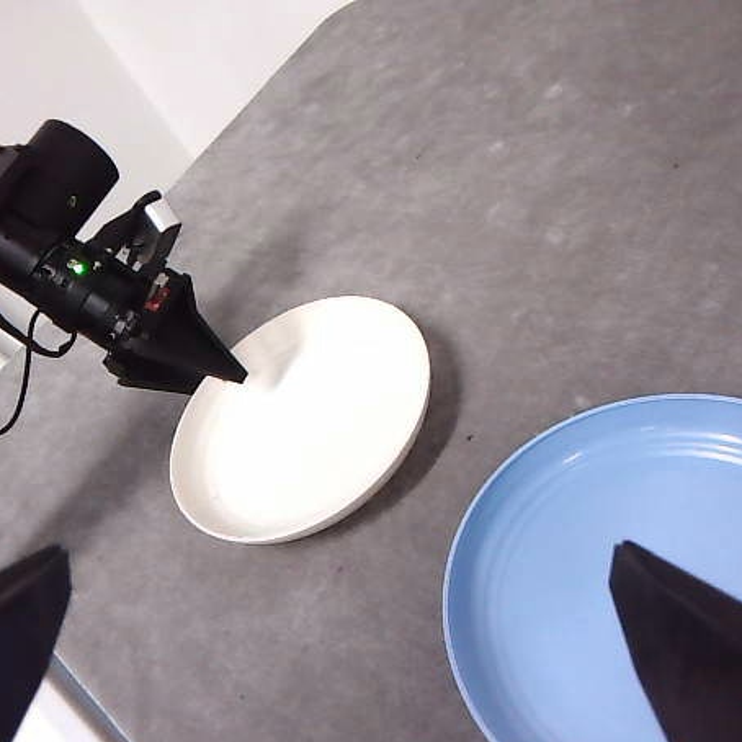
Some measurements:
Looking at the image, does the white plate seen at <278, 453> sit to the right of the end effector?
No

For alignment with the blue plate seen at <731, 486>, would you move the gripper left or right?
Right

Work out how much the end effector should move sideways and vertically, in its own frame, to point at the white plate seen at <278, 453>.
Left 42 mm; down 150 mm

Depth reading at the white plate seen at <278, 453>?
~502 mm

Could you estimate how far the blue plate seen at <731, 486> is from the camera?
~345 mm

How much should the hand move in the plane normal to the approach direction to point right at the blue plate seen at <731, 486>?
Right 181 mm; down 94 mm

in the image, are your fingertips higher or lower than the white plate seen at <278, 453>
Lower

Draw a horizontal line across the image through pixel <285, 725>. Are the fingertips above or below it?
Above

